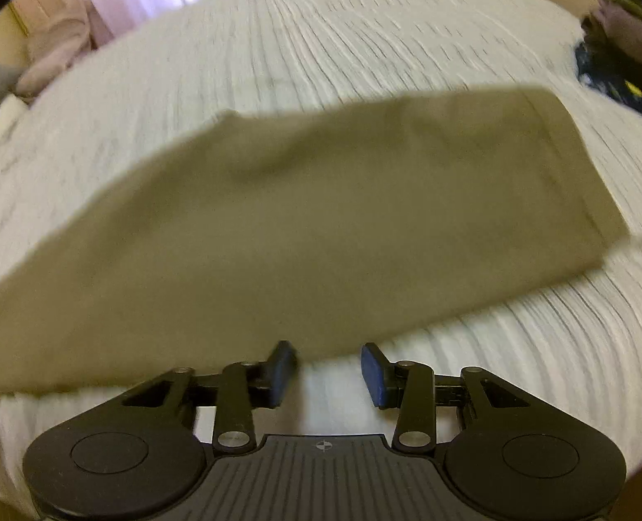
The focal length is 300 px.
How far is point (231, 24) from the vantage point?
0.48 metres

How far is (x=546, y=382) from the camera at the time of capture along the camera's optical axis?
115mm

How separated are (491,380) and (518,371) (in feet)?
0.21

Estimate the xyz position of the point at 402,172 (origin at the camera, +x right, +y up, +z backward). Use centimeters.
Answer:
(5.1, 5.6, -18.3)

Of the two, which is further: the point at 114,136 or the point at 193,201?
the point at 114,136

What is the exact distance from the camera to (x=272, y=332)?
13.7 cm

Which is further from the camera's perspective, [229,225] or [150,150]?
[150,150]

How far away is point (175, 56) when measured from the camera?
1.483 ft

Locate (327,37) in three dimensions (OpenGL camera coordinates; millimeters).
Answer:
(10, 325, -358)

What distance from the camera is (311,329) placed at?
13.5cm

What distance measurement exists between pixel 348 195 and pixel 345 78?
19.9 centimetres

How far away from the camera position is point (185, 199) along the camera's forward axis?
0.20 meters

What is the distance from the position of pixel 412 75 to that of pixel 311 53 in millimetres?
143

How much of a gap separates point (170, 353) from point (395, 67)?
34.9 centimetres

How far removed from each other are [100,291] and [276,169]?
0.520ft

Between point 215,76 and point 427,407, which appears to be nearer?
point 427,407

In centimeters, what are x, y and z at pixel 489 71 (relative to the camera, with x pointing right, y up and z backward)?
(20.1, 23.1, -27.5)

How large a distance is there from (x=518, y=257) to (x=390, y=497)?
154 mm

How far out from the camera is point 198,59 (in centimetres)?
41.0

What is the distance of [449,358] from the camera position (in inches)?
5.16

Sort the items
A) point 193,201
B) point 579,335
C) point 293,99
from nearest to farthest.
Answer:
1. point 579,335
2. point 193,201
3. point 293,99

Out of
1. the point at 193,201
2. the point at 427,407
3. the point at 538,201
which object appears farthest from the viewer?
the point at 193,201

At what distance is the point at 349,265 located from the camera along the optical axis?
0.15 meters
